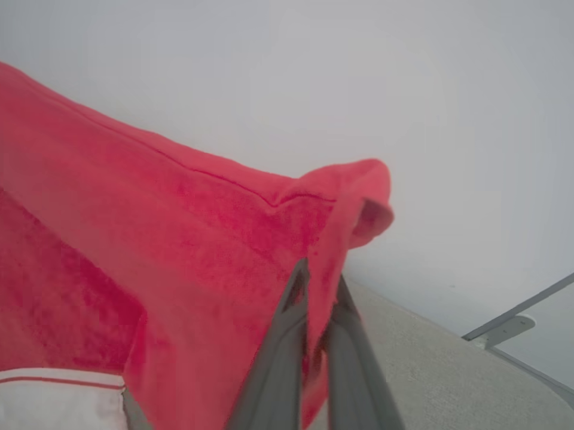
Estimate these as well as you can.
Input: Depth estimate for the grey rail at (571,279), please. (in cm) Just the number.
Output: 44.3
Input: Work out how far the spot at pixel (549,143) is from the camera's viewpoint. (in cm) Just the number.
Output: 33.0
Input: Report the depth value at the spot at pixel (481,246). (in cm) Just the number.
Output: 46.6
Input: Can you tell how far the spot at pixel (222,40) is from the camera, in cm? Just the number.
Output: 41.1
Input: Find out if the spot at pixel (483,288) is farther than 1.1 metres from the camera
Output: nope
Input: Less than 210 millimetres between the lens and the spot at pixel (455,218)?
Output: nope
